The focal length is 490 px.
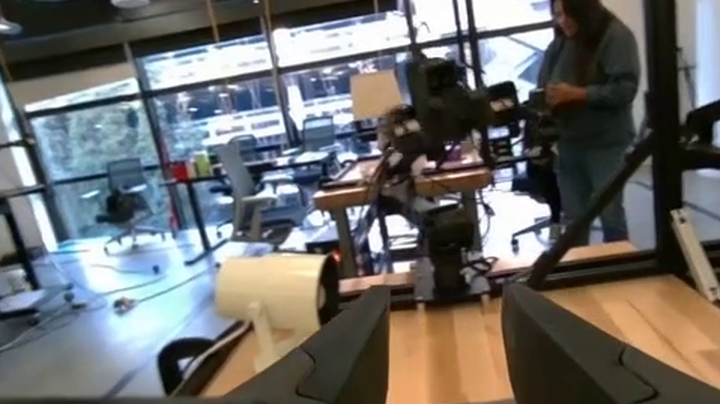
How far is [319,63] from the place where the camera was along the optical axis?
14.736 ft

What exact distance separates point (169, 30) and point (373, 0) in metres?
1.881

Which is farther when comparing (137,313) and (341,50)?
(341,50)

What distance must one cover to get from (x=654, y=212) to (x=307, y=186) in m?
3.273

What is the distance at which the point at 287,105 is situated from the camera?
458.9cm

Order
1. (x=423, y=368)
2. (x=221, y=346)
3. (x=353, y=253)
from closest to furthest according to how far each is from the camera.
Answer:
1. (x=423, y=368)
2. (x=221, y=346)
3. (x=353, y=253)

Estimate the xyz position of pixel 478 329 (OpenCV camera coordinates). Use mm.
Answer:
(176, 189, 698)

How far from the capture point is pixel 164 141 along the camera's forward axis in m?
4.804

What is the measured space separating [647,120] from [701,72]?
3413mm

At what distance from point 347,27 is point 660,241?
4045 millimetres

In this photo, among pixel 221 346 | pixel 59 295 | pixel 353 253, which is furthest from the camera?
pixel 59 295

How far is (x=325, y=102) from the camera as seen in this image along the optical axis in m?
4.541

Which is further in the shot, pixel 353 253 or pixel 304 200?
pixel 304 200

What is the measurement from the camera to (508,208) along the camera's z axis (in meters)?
3.495

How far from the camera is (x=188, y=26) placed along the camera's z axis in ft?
15.117

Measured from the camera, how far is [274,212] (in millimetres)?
3850

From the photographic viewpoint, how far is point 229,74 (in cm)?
462.9

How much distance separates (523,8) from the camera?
4134 mm

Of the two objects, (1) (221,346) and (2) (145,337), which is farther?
(2) (145,337)

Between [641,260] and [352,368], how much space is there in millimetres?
875

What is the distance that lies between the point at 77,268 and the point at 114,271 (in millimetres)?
397

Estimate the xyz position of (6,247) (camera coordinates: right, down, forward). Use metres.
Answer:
(-2.841, 0.371, 4.177)

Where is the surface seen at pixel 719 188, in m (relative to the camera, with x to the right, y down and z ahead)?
(2.748, -0.109, 3.466)
